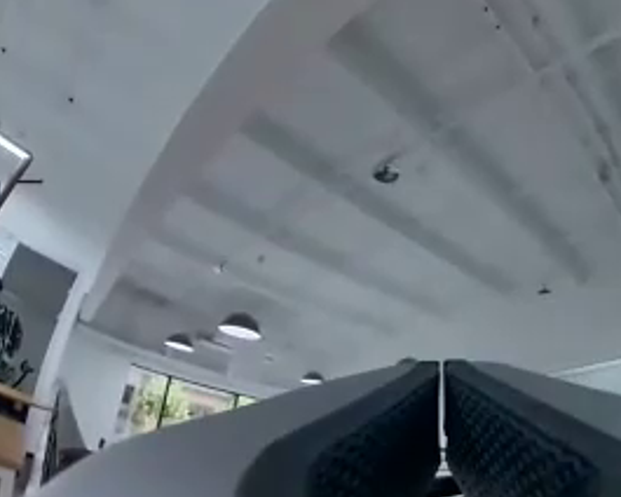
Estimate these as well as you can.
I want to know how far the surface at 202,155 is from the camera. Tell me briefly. Depth: 1.63m.
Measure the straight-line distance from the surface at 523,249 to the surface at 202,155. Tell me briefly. roughly 4.31m
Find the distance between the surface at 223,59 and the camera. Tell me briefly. Estimated at 1.14m.
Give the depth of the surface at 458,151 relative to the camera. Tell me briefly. The depth is 3.01m.
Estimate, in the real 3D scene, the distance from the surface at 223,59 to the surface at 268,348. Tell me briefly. Just about 6.93m.
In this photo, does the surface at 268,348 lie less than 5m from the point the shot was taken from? No.
